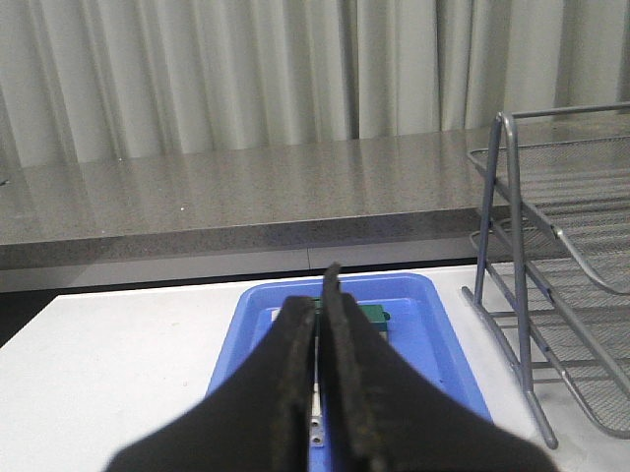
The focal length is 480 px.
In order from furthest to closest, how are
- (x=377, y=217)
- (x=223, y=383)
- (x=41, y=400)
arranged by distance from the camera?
1. (x=377, y=217)
2. (x=41, y=400)
3. (x=223, y=383)

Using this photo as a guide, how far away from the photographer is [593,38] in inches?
46.35

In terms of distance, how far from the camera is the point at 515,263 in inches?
17.92

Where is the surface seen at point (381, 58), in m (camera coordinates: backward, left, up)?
(-1.200, -0.163, 0.386)

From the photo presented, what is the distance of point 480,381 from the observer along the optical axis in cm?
50.6

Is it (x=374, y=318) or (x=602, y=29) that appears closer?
(x=374, y=318)

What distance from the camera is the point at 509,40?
1.203 metres

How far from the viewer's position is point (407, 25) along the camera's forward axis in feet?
3.746

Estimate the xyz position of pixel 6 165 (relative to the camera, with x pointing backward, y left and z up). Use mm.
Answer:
(-1338, 850, 134)

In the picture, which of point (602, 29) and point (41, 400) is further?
point (602, 29)

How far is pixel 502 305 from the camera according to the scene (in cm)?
61.8

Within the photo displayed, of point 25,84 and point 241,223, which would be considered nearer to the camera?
point 241,223

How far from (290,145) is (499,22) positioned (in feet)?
1.931

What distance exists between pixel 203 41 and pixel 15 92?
511 millimetres

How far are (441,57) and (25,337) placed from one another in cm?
103.8

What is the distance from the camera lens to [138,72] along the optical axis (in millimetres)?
1227

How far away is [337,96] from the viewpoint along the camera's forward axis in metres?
1.201

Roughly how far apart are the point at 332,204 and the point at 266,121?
0.544 meters

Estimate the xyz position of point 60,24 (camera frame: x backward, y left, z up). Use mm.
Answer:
(-1193, 626, 467)

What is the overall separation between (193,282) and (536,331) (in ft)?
1.726

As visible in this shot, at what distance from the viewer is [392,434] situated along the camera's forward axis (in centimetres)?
6.0

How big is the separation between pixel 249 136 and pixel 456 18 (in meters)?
0.571

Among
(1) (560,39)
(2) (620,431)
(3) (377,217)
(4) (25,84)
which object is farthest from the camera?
(4) (25,84)
